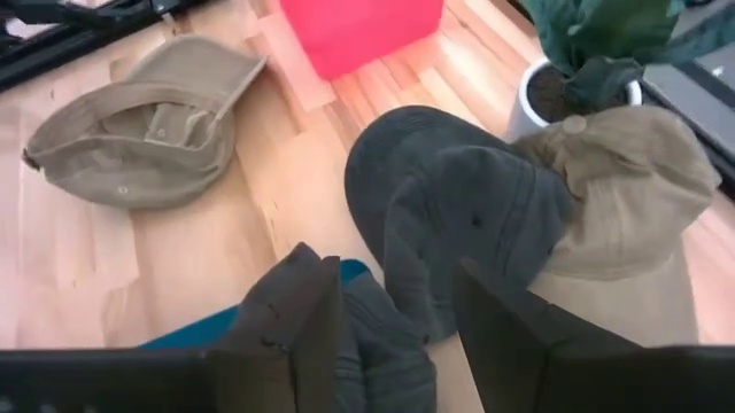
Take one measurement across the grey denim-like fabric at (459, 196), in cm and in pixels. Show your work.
True size ≈ 14.8 cm
Endpoints: (373, 252), (520, 158)
Size in the image = √((520 - 373)² + (252 - 158)²) = 174 px
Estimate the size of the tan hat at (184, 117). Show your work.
True size ≈ 25.8 cm
Endpoints: (67, 191), (261, 70)
Size in the image = √((261 - 67)² + (191 - 70)²) = 229 px
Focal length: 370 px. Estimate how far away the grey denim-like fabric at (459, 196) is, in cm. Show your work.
Depth = focal length × true size / size in the image = 370 × 14.8 / 174 = 31.5 cm
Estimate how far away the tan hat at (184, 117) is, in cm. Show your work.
Depth = focal length × true size / size in the image = 370 × 25.8 / 229 = 41.7 cm
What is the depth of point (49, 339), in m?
0.38
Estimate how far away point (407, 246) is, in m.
0.29
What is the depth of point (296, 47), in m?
0.50
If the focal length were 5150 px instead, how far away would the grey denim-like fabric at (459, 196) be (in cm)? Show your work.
Depth = focal length × true size / size in the image = 5150 × 14.8 / 174 = 438.0 cm
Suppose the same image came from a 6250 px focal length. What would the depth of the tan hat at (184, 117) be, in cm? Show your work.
Depth = focal length × true size / size in the image = 6250 × 25.8 / 229 = 704.1 cm
